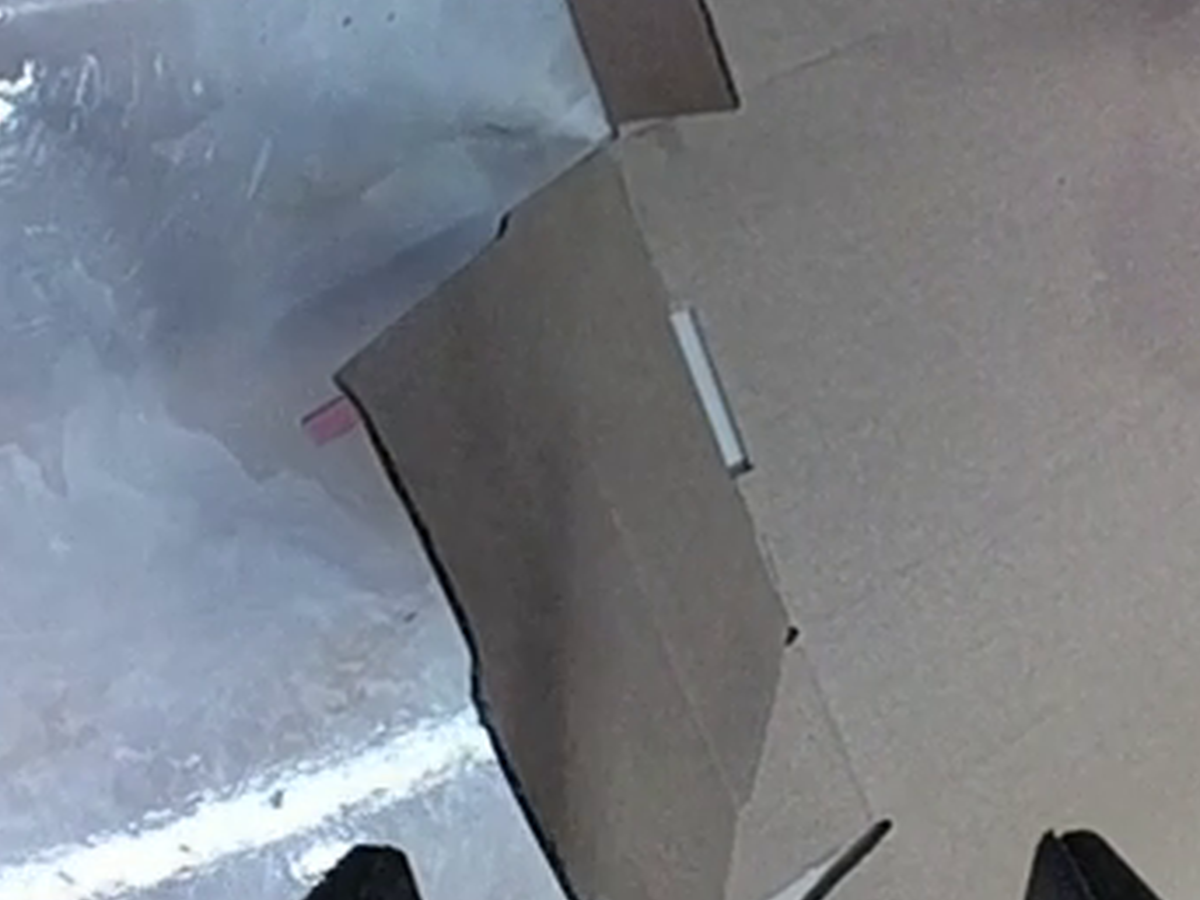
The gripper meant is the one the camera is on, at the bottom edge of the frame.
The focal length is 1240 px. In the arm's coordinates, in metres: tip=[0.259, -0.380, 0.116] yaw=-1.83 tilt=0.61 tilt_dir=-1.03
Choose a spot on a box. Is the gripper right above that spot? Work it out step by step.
Box: at (918, 467)
Going straight down, the gripper lands at: (428, 590)
Error right in the image: about 0.092 m
Error up in the image: about 0.011 m
Image right, in the arm's axes = (cos(yaw), sin(yaw)) = (cos(-1.83), sin(-1.83)) = (-0.256, -0.967)
Image up, in the arm's axes = (-sin(yaw), cos(yaw)) = (0.967, -0.256)
Move = error right * image right + error up * image up = 0.092 * (-0.256, -0.967) + 0.011 * (0.967, -0.256) = (-0.013, -0.092) m
Target = tip + move = (0.259, -0.380) + (-0.013, -0.092) = (0.246, -0.472) m
Length of the move = sqrt((-0.013)^2 + (-0.092)^2) = 0.093 m
Lined up (within 0.02 m)? 0.093 >= 0.02, so no
